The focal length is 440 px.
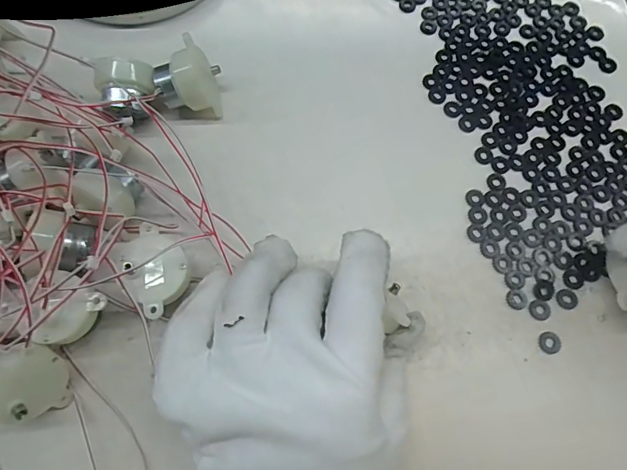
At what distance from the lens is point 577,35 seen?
0.943 ft

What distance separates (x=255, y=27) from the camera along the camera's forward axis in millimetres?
281

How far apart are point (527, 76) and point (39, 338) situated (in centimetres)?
30.0

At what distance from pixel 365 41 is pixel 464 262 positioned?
0.151 metres

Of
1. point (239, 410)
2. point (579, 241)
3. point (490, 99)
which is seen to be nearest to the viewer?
point (239, 410)

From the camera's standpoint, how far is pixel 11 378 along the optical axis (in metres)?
0.182

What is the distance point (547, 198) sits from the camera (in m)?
0.249

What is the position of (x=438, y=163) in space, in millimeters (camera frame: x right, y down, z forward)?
(72, -41, 255)

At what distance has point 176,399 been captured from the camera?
164 millimetres

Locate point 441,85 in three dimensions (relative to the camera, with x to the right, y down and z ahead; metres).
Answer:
(0.078, -0.091, 0.271)

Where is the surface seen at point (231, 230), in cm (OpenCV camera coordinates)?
(-4.1, -0.2, 21.9)

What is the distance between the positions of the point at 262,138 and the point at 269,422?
0.522ft

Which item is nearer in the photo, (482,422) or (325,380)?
(325,380)

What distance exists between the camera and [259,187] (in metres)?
0.247

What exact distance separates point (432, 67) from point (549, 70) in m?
0.074

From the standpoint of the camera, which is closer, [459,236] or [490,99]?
[459,236]

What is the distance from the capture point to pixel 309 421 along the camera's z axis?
15.9 cm

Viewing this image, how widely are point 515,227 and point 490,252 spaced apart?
0.022 metres

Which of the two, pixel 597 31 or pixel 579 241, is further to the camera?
pixel 597 31

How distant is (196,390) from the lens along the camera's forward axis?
166 millimetres

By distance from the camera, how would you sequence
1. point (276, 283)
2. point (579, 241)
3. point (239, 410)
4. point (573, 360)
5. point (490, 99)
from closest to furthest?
point (239, 410)
point (276, 283)
point (573, 360)
point (579, 241)
point (490, 99)

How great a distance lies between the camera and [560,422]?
0.689 ft

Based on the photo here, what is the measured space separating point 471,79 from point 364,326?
182 millimetres
